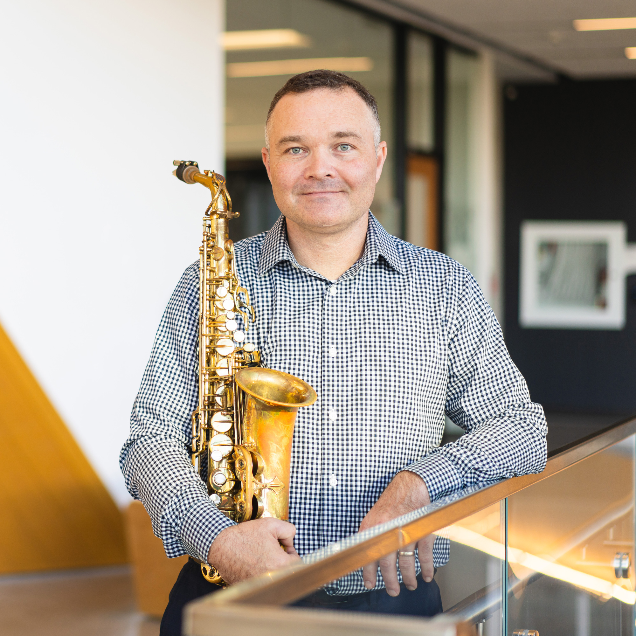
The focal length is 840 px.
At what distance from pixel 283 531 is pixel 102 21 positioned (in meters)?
3.12

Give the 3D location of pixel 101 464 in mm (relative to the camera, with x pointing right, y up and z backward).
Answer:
(-1023, -691, -3982)

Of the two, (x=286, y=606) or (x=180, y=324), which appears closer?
(x=286, y=606)

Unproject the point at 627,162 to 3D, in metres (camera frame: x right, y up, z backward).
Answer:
(2.91, 1.46, -7.91)

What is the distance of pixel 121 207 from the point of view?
4000 mm

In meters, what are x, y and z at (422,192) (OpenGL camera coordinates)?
(0.85, 1.02, -6.86)

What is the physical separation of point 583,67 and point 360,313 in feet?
21.7

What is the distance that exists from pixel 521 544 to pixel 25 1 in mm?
3147

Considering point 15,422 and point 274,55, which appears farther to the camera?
point 274,55

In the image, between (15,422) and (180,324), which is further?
(15,422)

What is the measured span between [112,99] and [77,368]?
49.7 inches

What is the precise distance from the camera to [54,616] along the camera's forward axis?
3.49m

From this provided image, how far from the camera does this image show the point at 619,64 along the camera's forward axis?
7.27 m

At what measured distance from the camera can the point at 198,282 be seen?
1705 mm

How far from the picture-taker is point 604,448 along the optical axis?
1.90 m

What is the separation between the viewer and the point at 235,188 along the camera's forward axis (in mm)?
5133

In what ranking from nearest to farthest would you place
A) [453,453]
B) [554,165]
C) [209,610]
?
[209,610]
[453,453]
[554,165]

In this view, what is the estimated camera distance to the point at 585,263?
799cm

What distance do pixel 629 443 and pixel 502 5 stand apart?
13.9 feet

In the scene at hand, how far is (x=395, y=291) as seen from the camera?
5.65 ft

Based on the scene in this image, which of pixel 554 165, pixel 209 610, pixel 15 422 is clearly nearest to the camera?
pixel 209 610

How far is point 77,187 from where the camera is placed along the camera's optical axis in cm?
381

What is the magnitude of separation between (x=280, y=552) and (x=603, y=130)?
24.5 ft
